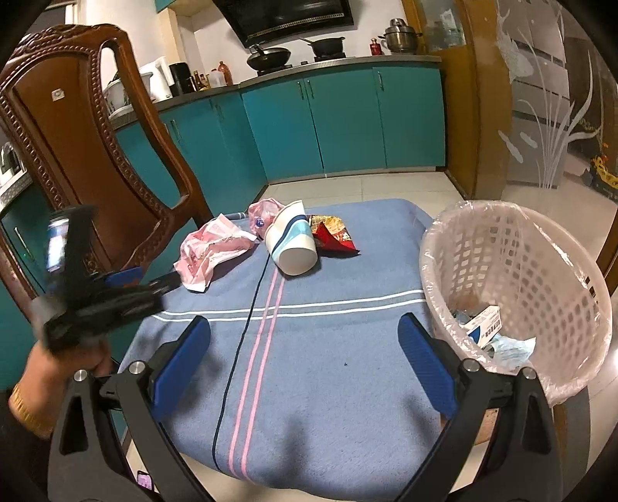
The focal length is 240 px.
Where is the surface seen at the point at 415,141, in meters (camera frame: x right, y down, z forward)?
(0.688, -0.685, 1.269)

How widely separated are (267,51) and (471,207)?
1580 mm

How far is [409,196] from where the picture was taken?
3.967ft

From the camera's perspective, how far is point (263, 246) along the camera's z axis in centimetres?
39.2

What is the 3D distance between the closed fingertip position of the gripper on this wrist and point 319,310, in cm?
14.0

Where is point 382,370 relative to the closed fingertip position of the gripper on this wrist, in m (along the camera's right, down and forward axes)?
(0.069, 0.074, 0.063)

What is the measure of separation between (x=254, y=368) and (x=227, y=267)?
0.190 metres

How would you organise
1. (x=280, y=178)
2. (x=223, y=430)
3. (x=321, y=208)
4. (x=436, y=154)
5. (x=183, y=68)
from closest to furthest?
(x=223, y=430)
(x=321, y=208)
(x=183, y=68)
(x=436, y=154)
(x=280, y=178)

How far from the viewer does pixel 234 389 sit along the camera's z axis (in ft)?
0.680

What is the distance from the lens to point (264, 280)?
32.6 cm

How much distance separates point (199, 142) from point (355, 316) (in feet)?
3.507

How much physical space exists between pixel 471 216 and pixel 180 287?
45.7 centimetres

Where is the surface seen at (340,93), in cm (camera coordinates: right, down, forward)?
(20.1, -92.8, 116.8)

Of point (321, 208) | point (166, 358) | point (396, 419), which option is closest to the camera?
point (166, 358)

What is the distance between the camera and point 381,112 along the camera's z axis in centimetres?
119.8

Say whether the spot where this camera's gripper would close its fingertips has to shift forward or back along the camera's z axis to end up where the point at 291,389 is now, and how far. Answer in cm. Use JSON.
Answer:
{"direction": "forward", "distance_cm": 6.9}

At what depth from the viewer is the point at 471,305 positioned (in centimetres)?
34.7

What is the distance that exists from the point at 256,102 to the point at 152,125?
1172 millimetres

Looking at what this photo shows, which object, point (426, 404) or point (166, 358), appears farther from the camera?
point (426, 404)

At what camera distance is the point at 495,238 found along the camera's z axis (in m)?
0.271

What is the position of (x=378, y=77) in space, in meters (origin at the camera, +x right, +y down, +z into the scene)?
(0.419, -0.998, 1.053)

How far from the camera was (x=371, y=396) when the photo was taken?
0.572 feet

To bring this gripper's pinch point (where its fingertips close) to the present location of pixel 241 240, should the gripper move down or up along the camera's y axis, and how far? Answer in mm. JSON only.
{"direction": "up", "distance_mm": 53}

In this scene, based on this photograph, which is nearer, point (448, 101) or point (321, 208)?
point (321, 208)

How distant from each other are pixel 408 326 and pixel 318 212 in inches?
13.54

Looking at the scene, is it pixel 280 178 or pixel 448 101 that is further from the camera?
pixel 280 178

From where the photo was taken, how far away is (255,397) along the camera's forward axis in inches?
7.76
